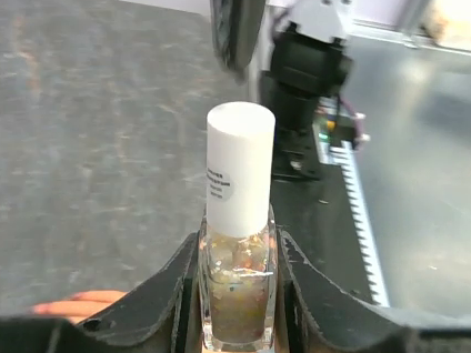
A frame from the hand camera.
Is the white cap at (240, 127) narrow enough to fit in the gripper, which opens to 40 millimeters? Yep
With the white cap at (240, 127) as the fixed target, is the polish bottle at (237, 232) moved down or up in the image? up
